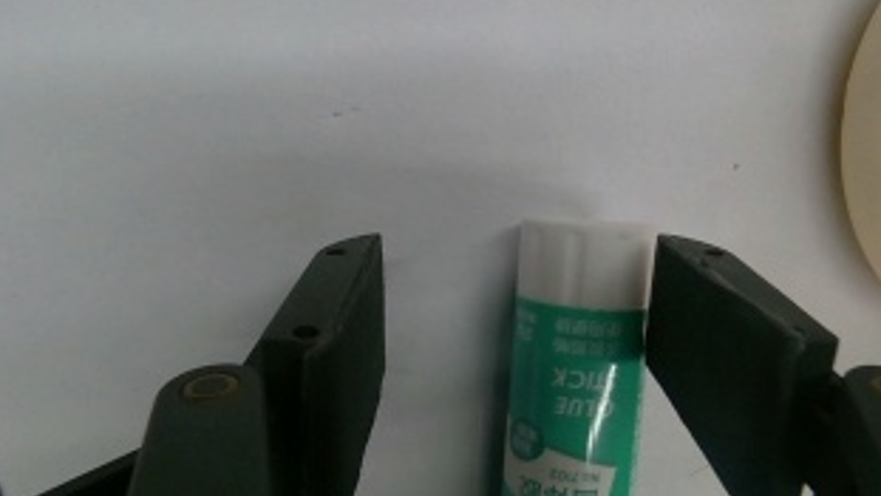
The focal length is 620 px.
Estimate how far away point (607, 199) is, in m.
0.129
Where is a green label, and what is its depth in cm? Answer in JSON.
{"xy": [579, 347], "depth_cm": 10.5}
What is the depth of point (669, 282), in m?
0.095
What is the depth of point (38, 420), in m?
0.103
